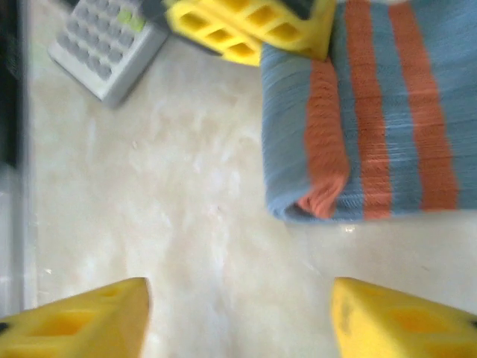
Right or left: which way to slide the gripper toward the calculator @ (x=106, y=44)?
Left.
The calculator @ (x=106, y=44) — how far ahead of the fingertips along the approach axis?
13.0 centimetres.
